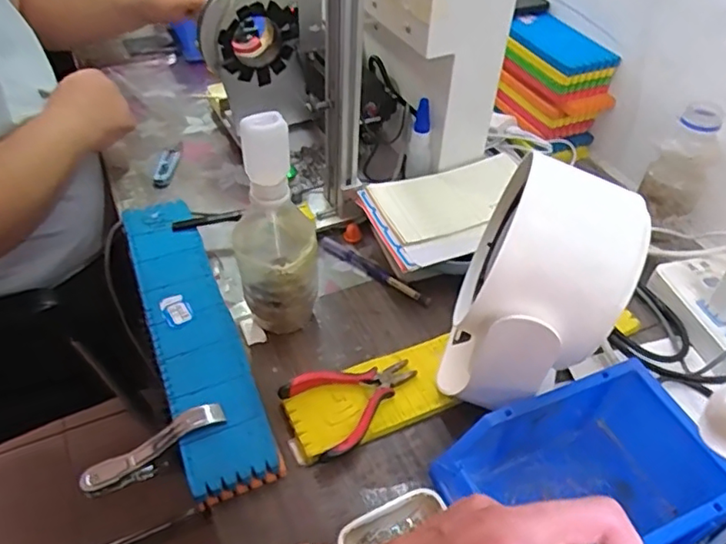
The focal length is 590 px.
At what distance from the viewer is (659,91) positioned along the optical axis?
0.679 meters

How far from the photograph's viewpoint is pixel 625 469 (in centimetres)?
47.2

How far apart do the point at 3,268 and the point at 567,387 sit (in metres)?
0.622

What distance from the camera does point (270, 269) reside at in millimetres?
509

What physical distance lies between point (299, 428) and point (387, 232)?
23.1 centimetres

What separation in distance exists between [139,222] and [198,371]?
0.238 m

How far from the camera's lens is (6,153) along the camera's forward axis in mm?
626

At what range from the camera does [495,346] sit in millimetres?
429

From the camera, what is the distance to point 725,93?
1.997ft

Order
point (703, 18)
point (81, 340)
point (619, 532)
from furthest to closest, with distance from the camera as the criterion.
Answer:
point (81, 340) > point (703, 18) > point (619, 532)

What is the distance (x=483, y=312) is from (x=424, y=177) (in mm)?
308

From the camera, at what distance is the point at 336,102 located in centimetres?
58.6

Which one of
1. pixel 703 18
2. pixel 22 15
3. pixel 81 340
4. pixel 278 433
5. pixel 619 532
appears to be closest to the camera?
pixel 619 532

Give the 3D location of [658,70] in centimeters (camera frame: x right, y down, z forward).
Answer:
(34.0, -23.2, 67.3)

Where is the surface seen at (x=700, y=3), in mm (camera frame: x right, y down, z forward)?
(353, -281, 611)

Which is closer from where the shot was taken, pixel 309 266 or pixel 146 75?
pixel 309 266

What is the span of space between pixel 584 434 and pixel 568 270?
18.0 cm

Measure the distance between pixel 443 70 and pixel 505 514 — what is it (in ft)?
1.528

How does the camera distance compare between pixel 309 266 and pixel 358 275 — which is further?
pixel 358 275

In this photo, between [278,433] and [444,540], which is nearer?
[444,540]

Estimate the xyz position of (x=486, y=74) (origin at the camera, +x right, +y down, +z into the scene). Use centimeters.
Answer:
(13.0, -20.8, 61.8)

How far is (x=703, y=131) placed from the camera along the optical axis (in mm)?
610

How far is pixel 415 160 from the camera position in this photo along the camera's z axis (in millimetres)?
687
